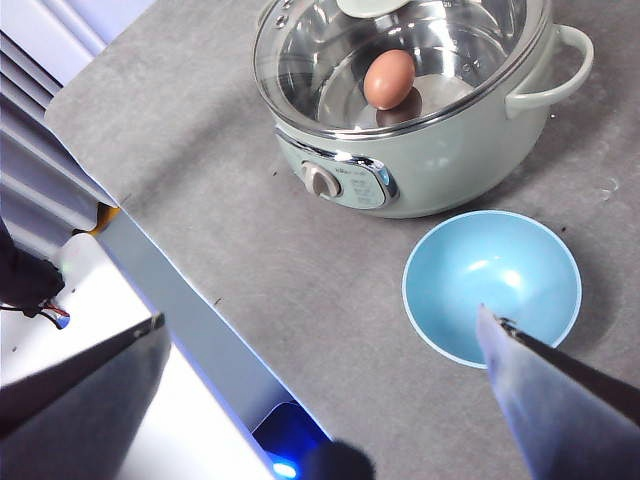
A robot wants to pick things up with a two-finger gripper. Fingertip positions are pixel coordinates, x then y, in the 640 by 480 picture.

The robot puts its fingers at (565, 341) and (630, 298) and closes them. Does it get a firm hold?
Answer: No

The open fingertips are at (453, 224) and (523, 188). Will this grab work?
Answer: No

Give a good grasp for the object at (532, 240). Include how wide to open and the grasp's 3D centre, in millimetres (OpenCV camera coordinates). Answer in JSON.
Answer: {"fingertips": [[519, 331], [597, 333]], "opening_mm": 50, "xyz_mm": [163, 67, 322]}

